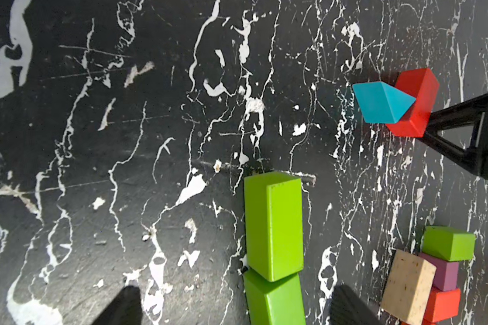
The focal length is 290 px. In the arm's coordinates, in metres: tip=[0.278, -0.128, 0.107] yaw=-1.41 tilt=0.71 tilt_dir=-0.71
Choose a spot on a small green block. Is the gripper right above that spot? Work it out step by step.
Small green block: at (449, 244)
Spot straight below the gripper: (150, 223)
Offset right in the picture: about 0.313 m
Offset up in the picture: about -0.068 m
Picture right, in the arm's axes = (cos(yaw), sin(yaw)) = (cos(-1.41), sin(-1.41)) = (0.160, -0.987)
Picture up, in the arm's axes = (-sin(yaw), cos(yaw)) = (0.987, 0.160)
Move = offset right * picture right + offset up * picture up = 0.313 * (0.160, -0.987) + (-0.068) * (0.987, 0.160) = (-0.017, -0.320) m
Target = tip + move = (0.278, -0.128) + (-0.017, -0.320) = (0.261, -0.448) m
Length of the move = sqrt((-0.017)^2 + (-0.320)^2) = 0.320 m
Lined up (within 0.02 m)? 0.320 >= 0.02, so no
